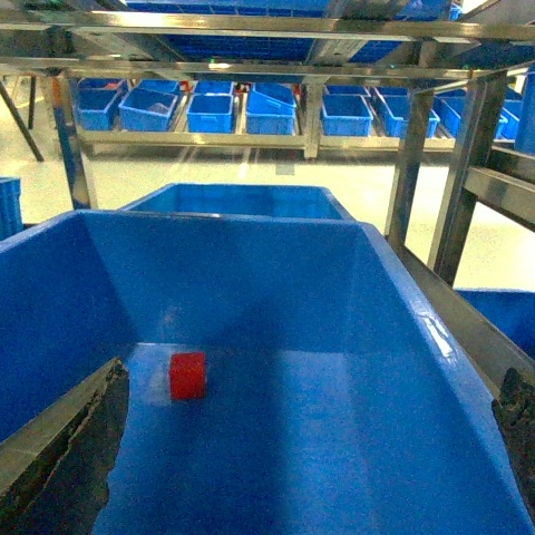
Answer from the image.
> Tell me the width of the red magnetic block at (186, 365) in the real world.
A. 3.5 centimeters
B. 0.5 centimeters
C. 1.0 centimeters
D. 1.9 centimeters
A
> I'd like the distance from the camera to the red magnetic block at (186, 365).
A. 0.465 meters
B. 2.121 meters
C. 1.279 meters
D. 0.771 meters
A
